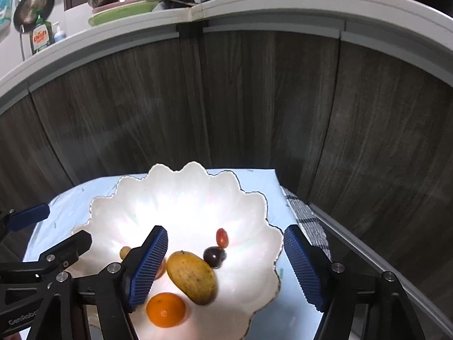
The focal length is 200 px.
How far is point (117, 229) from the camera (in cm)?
27.6
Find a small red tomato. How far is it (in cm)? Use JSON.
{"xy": [221, 237], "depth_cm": 26.4}
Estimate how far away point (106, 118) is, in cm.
40.7
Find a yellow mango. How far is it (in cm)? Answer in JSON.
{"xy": [192, 277], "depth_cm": 20.2}
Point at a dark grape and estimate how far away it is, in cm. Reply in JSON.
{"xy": [213, 255], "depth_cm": 23.4}
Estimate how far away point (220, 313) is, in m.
0.188
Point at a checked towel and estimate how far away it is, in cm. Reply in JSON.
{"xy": [305, 217], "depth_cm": 30.2}
